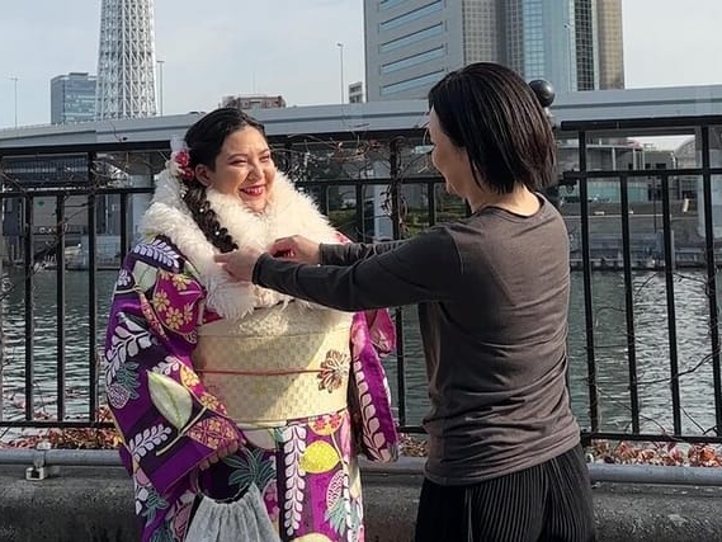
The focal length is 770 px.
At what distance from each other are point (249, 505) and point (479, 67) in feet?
3.69

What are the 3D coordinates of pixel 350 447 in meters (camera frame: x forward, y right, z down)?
(2.08, -0.03, 0.48)

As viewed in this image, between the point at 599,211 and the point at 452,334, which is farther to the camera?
the point at 599,211

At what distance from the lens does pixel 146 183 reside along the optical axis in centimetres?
342

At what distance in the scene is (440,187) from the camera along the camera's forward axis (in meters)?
2.98

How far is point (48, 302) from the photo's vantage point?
31.7 feet

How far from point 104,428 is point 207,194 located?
5.08ft

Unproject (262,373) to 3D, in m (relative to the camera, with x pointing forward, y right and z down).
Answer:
(1.92, -0.25, 0.26)

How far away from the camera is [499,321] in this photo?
5.15 ft

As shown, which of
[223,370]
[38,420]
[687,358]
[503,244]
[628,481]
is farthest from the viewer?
[687,358]

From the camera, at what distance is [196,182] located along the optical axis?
2.04 m

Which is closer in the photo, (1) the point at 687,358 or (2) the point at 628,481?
(2) the point at 628,481

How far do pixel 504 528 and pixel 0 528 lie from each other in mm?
2085

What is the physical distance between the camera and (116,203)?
142 inches

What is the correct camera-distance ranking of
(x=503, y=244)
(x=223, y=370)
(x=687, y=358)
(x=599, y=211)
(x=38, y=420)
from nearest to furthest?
(x=503, y=244), (x=223, y=370), (x=38, y=420), (x=599, y=211), (x=687, y=358)

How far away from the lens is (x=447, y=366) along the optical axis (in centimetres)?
165

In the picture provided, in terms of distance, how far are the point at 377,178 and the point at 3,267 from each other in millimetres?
1871

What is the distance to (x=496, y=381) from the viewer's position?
1.60 m

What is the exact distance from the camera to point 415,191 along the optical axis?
3076mm

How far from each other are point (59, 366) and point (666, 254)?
8.04ft

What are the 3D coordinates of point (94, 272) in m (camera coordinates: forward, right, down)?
(3.20, -1.12, 0.01)

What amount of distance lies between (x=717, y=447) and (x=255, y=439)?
2.22 m
